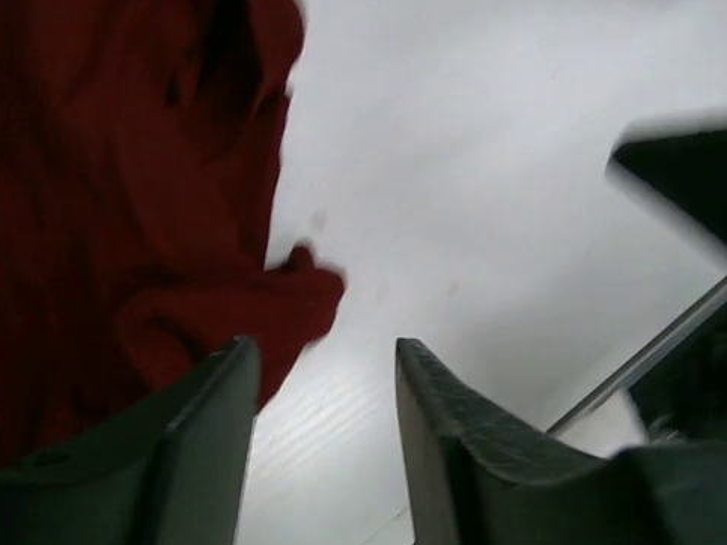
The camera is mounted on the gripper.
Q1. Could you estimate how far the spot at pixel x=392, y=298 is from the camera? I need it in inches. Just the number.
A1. 11.6

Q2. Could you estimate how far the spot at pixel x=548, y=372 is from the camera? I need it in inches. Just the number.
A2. 13.3

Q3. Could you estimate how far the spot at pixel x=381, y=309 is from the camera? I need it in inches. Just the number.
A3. 11.4

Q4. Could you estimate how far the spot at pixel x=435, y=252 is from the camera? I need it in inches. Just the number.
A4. 12.2

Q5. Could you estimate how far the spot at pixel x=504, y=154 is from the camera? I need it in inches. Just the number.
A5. 13.4

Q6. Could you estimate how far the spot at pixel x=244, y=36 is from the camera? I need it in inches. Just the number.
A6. 9.4

